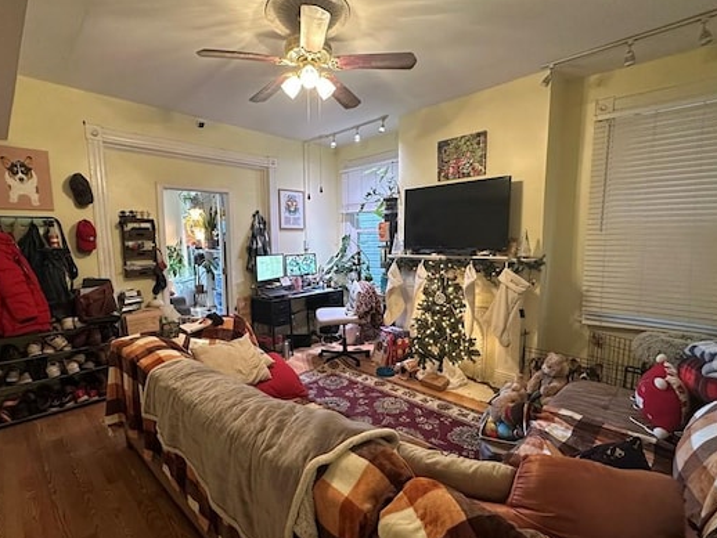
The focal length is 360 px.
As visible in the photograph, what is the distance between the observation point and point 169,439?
1556 mm

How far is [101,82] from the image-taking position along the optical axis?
9.60 feet

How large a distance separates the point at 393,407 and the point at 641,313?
6.97ft

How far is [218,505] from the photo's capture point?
1.25 metres

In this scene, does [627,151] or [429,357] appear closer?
[627,151]

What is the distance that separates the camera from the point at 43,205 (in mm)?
2885

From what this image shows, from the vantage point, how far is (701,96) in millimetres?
2753

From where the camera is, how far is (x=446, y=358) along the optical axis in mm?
3615

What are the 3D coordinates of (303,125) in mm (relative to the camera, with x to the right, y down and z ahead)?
(-657, -1675, 4264)

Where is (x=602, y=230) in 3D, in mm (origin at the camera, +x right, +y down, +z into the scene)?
(2022, -316, 3176)

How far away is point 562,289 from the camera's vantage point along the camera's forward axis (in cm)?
340

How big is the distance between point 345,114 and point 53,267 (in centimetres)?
308

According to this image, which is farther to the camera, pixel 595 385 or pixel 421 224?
pixel 421 224

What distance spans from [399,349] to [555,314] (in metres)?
1.50

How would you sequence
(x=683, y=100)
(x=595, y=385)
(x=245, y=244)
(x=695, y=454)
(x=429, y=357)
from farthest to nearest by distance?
(x=245, y=244) → (x=429, y=357) → (x=683, y=100) → (x=595, y=385) → (x=695, y=454)

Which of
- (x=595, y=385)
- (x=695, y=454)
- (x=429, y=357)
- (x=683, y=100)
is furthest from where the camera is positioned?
(x=429, y=357)

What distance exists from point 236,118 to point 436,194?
7.57 ft

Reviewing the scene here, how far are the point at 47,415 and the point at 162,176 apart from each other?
238 cm

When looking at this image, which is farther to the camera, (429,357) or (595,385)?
(429,357)

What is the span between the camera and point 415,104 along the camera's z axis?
12.2 ft

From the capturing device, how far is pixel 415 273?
3.95 m

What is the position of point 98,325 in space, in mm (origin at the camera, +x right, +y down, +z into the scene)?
(-2224, 488, 2942)

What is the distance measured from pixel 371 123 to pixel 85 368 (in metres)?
3.77
